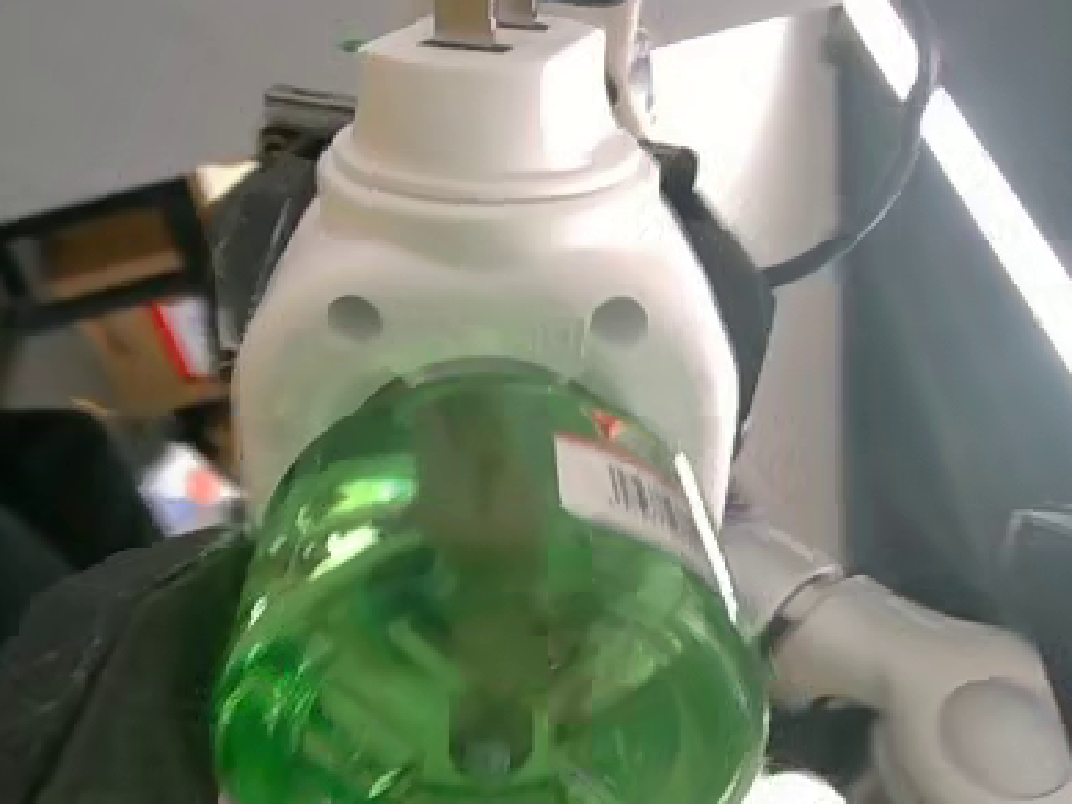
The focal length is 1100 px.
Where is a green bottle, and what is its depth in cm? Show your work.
Location: (489, 714)
Edges: (232, 645), (748, 645)
Apparent span = 748 − 232 = 516 px
Real span ≈ 4.1 cm
Distance from the camera = focal length × real span / apparent span = 1100 × 4.1 / 516 = 8.7 cm
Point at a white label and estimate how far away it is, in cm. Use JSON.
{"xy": [613, 488], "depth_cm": 9.1}
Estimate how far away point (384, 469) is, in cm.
9.4
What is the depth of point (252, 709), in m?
0.082
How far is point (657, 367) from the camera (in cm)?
10.9
